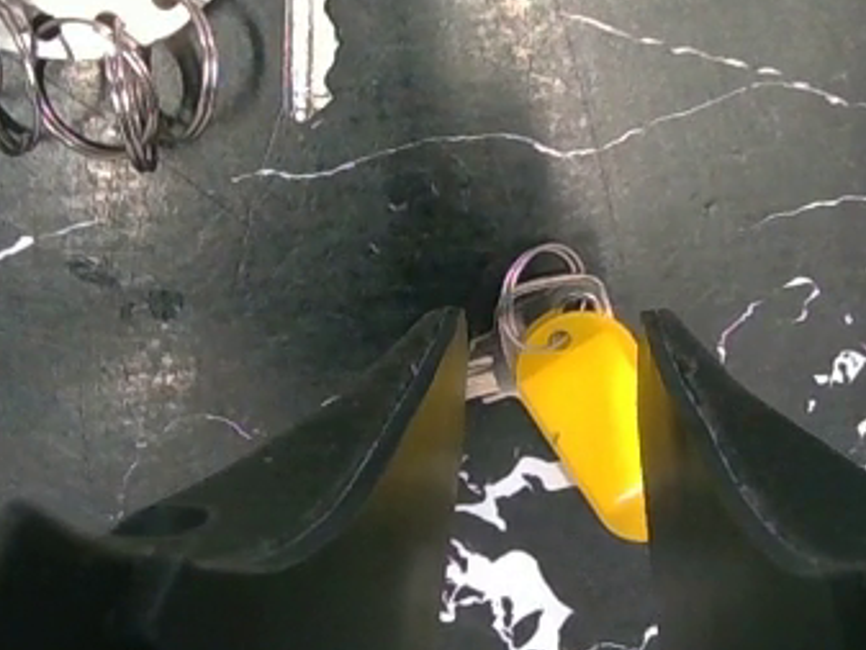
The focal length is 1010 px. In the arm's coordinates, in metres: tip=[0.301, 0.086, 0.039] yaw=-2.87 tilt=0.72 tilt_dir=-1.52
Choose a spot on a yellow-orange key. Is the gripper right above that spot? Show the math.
Yellow-orange key: at (576, 363)
Where the gripper would land: (522, 291)
Error right in the picture ≈ 0.009 m
Error up in the picture ≈ -0.012 m
Picture right, in the arm's axes = (cos(yaw), sin(yaw)) = (cos(-2.87), sin(-2.87)) = (-0.963, -0.268)
Picture up, in the arm's axes = (-sin(yaw), cos(yaw)) = (0.268, -0.963)
Move = error right * picture right + error up * picture up = 0.009 * (-0.963, -0.268) + (-0.012) * (0.268, -0.963) = (-0.012, 0.009) m
Goal = tip + move = (0.301, 0.086) + (-0.012, 0.009) = (0.289, 0.095) m
Length of the move = sqrt((-0.012)^2 + 0.009^2) = 0.015 m
Lined up (within 0.02 m)? 0.015 < 0.02, so yes
